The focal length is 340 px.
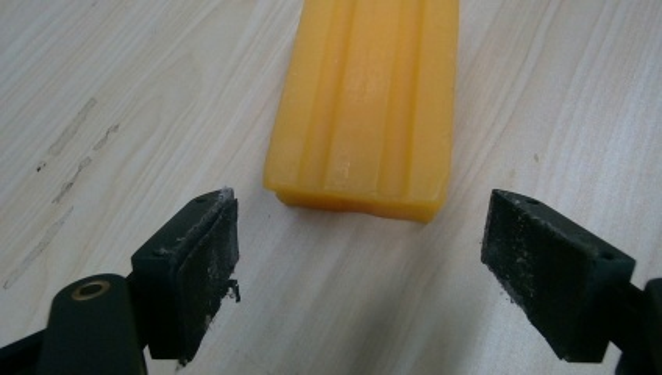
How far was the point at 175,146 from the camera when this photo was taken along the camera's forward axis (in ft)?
0.59

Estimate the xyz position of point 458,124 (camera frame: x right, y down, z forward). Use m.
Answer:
(0.060, -0.030, 0.159)

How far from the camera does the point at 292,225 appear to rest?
0.509 ft

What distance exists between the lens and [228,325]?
0.14 metres

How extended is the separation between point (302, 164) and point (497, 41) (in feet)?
0.40

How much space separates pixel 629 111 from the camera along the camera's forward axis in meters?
0.15

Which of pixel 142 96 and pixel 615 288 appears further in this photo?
pixel 142 96

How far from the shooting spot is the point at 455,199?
148 mm

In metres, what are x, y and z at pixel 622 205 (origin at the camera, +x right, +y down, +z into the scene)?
(0.119, 0.007, 0.138)

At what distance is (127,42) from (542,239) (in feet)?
0.79

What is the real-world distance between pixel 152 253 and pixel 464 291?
0.12 meters

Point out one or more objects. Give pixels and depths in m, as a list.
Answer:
- block [367, 100]: 0.134 m

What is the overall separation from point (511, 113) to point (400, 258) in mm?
86

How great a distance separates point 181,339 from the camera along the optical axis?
0.222 feet

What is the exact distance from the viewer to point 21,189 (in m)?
0.18

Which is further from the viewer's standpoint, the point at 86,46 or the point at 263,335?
the point at 86,46

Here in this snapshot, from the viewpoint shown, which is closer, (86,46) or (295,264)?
(295,264)

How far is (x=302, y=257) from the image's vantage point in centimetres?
15.0
